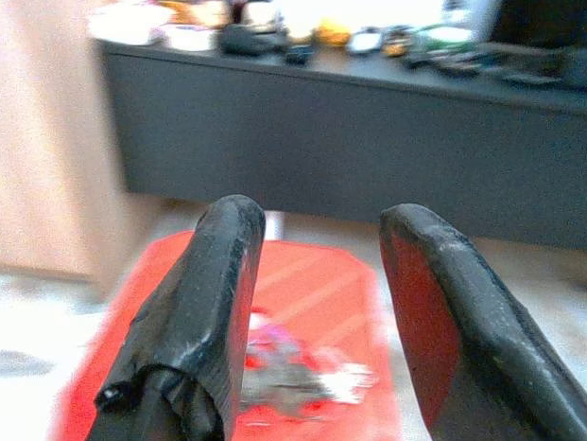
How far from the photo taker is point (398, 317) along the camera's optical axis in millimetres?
91

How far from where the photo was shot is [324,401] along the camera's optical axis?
306 millimetres

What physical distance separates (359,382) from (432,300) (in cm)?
28.7

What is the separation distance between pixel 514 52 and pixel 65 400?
3.550 ft

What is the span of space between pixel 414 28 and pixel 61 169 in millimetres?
925

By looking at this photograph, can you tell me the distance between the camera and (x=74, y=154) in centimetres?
70.6

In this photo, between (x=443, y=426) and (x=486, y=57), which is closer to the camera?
(x=443, y=426)

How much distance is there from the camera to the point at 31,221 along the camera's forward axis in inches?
30.25

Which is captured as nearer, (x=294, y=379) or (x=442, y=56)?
(x=294, y=379)

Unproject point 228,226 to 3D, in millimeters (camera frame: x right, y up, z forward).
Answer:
(-13, -1, 76)

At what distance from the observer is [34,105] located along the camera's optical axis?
623 millimetres

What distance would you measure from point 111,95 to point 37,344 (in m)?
0.54

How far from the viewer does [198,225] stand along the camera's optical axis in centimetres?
8.1

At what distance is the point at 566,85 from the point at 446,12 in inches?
13.50

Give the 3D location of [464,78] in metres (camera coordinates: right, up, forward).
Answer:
(0.371, 0.309, 0.820)

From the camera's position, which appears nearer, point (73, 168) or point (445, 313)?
point (445, 313)

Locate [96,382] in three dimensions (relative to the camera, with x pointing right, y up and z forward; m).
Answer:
(-0.153, -0.126, 0.298)

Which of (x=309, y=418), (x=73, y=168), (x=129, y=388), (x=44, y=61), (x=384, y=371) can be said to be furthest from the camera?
(x=73, y=168)

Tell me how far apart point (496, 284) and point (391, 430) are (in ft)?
0.94

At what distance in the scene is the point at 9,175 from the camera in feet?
2.32

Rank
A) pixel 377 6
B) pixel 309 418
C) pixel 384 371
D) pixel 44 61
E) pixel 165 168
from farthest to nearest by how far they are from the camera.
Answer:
pixel 377 6, pixel 165 168, pixel 44 61, pixel 384 371, pixel 309 418

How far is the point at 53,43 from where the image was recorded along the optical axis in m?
0.61

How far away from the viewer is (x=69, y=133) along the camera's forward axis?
0.69 metres
